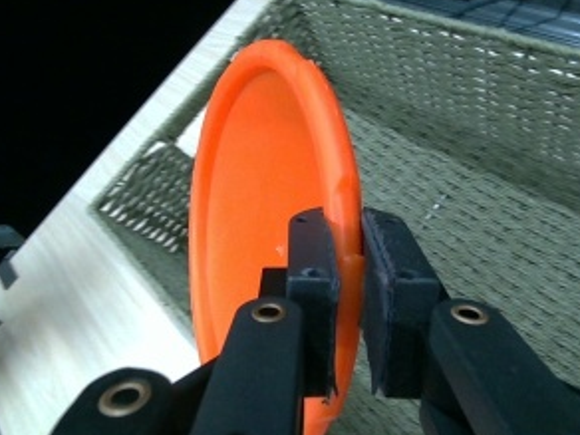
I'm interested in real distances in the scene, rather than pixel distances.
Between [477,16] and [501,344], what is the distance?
1.509 m

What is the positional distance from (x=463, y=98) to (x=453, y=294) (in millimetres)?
150

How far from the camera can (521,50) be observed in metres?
0.254

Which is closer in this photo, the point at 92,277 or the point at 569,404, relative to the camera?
the point at 569,404

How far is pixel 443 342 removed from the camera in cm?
6.4

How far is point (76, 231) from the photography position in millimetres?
537

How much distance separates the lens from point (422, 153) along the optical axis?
1.228 feet

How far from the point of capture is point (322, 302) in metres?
0.076

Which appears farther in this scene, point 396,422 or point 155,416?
point 396,422

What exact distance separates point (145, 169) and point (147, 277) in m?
0.111

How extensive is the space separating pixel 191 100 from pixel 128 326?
0.772 ft

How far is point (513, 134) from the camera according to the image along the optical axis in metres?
0.323

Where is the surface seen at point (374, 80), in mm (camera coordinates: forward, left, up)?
(401, -79, 129)

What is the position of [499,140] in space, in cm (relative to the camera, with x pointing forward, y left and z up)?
(34.2, -16.9, 6.2)

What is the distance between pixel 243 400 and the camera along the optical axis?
0.053 meters

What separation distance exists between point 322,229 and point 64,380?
17.85 inches

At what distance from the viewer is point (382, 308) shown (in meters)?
0.076

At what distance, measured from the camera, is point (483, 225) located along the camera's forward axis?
0.327 metres

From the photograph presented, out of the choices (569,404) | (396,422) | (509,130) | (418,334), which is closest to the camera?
(569,404)

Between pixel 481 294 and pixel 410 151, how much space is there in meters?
0.138

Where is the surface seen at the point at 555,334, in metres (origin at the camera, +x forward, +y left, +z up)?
(0.279, -0.174, -0.077)

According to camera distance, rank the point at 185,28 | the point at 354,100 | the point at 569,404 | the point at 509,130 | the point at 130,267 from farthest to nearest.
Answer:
the point at 185,28, the point at 130,267, the point at 354,100, the point at 509,130, the point at 569,404
